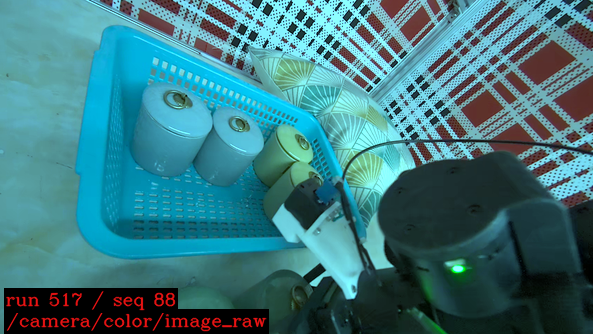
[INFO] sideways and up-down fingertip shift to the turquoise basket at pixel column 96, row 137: left 15.6 centimeters, up 3.9 centimeters
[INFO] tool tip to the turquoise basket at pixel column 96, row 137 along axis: 12.6 centimeters
